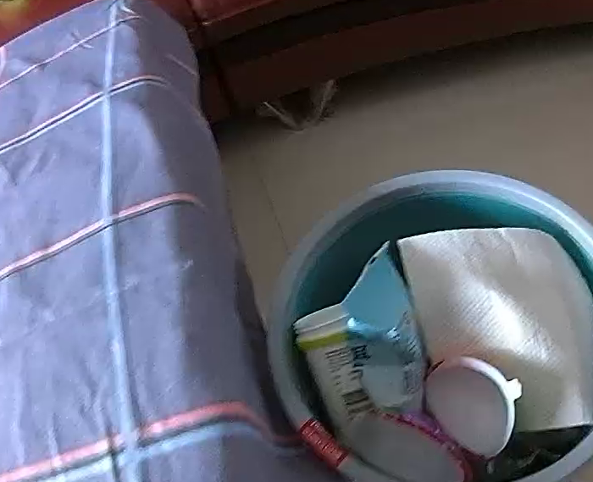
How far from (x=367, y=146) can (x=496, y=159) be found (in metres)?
0.252

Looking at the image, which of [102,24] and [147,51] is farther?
[102,24]

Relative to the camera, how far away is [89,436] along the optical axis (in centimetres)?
23.6

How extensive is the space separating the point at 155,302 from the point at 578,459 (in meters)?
0.244

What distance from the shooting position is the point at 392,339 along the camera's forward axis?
28.1cm

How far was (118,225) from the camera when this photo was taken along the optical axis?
1.051 ft

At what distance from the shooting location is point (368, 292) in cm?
28.2

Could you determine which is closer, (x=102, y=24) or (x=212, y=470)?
(x=212, y=470)

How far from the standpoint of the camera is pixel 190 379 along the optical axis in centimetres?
24.4

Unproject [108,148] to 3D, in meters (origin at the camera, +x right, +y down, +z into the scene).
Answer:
(-0.141, -0.074, 0.373)

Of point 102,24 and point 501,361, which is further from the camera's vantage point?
point 102,24

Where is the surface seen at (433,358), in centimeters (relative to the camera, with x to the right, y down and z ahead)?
(8.1, 6.8, 29.4)

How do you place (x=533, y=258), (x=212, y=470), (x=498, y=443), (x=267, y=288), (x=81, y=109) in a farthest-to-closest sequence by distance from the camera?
(x=267, y=288) → (x=81, y=109) → (x=533, y=258) → (x=498, y=443) → (x=212, y=470)

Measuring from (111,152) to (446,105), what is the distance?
0.845 metres

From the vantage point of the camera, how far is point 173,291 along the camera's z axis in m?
0.279

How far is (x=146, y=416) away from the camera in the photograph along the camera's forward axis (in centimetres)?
23.7

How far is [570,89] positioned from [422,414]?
1.021 m

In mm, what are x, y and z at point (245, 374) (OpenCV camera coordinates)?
(-27, 69, 262)

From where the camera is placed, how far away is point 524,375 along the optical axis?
263 millimetres

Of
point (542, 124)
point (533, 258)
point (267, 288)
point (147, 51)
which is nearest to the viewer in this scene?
point (533, 258)

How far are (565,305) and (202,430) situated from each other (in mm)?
224

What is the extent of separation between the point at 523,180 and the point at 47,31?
2.660ft

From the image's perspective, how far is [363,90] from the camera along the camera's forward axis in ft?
3.691
